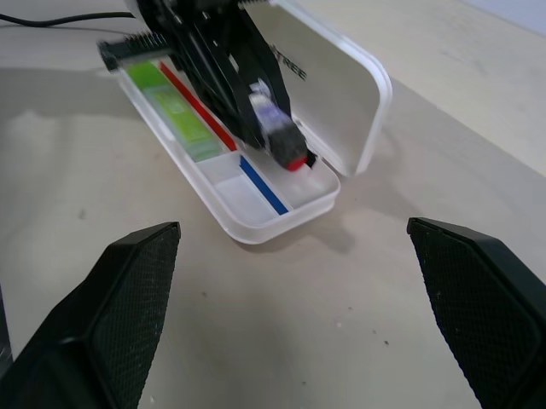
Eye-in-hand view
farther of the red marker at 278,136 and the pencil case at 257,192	The pencil case.
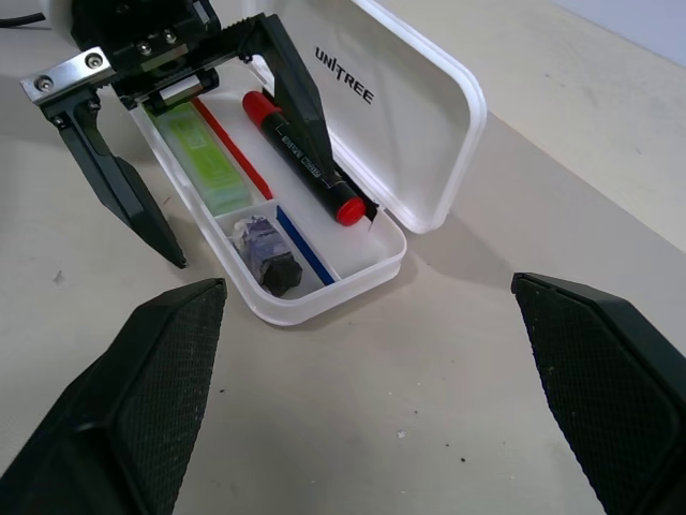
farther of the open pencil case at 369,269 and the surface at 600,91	The surface at 600,91.
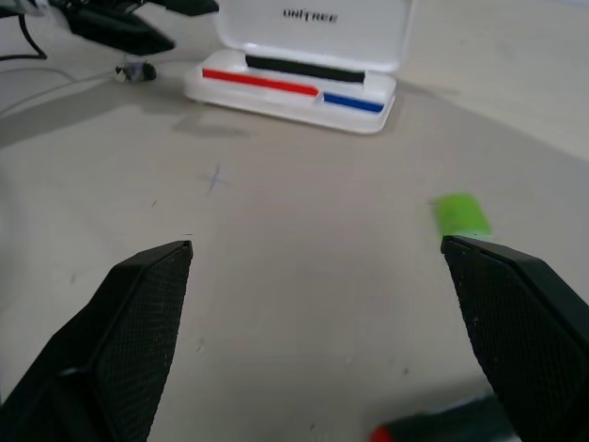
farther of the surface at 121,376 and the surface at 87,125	The surface at 87,125.
